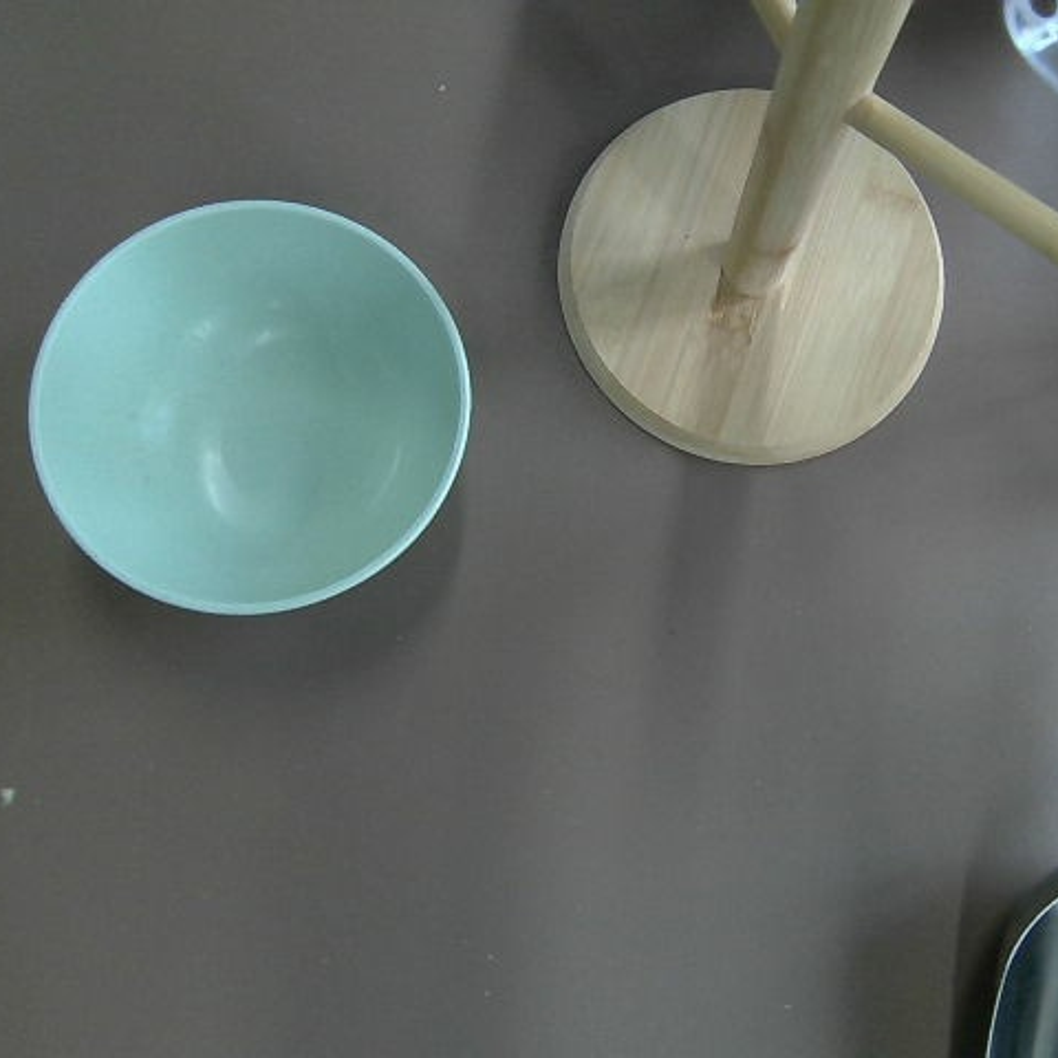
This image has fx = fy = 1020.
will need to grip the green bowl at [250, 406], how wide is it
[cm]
about 13.4cm
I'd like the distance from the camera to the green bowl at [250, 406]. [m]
about 0.363m
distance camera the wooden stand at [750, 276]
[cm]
about 36.9cm
